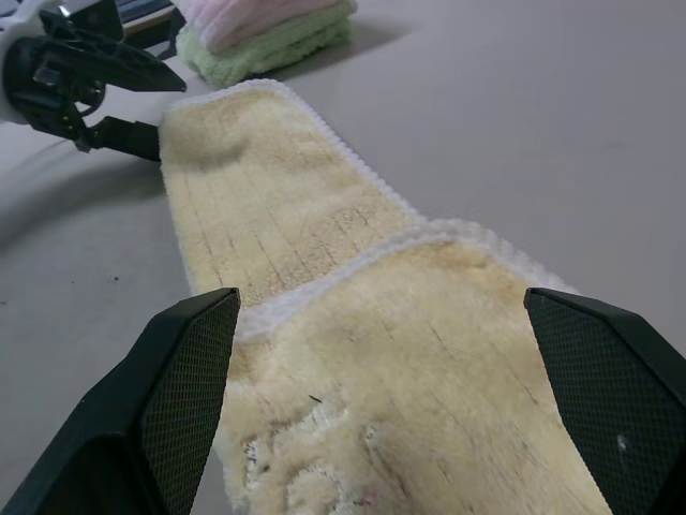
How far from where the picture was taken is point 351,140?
283mm

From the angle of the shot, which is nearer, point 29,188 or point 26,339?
point 26,339

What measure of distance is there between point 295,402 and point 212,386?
2.69 inches

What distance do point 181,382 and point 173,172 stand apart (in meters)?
0.256

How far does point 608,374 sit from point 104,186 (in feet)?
1.116

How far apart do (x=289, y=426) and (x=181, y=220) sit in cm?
15.8

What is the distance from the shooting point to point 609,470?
2.81 inches

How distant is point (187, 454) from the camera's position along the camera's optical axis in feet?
0.228

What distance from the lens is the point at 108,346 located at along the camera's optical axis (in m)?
0.203

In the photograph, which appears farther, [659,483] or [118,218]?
[118,218]

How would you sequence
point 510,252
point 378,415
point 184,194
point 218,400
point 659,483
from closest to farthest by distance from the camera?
point 659,483 → point 218,400 → point 378,415 → point 510,252 → point 184,194

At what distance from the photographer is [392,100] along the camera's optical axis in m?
0.317

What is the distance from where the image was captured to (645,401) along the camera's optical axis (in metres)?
0.063

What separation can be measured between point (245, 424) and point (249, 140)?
21.1 centimetres

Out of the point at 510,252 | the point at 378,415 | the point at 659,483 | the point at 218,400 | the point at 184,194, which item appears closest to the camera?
the point at 659,483

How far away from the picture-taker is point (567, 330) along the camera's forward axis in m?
0.085

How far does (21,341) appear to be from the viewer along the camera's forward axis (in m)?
0.218

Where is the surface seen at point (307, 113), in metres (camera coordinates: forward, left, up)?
(0.316, 0.023, 0.108)

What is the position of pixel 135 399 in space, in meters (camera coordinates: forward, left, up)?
(0.059, 0.028, -0.020)

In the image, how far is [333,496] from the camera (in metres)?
0.124

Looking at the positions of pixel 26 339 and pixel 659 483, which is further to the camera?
pixel 26 339

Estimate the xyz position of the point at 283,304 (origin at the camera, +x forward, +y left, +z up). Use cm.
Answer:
(18.4, 2.4, -2.0)
